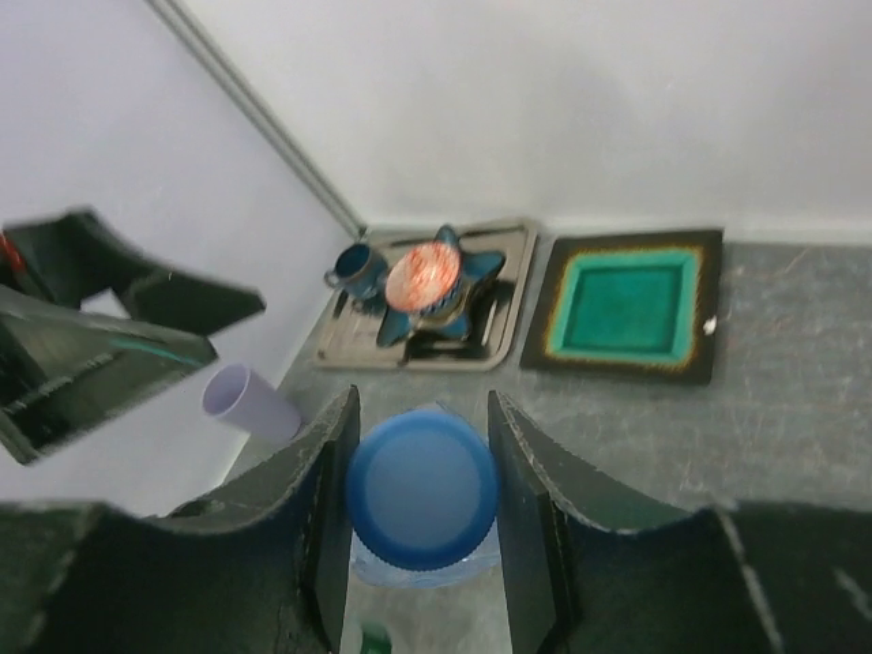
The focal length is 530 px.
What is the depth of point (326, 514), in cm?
9.1
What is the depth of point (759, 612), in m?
0.031
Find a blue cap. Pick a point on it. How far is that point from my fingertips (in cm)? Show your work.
Where the fingertips would meet: at (426, 402), depth ≈ 14.9 cm
Blue cap: at (423, 487), depth ≈ 10.9 cm
Forward = object depth - fingertip depth = 10.9 - 14.9 = -4.0 cm
Right of the fingertips ≈ 0.0 cm
Down from the fingertips ≈ 1.2 cm
Distance = √(forward² + right² + down²) = √((-4.0)² + 0.0² + 1.2²) = 4.2 cm
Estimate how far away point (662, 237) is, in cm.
65.5
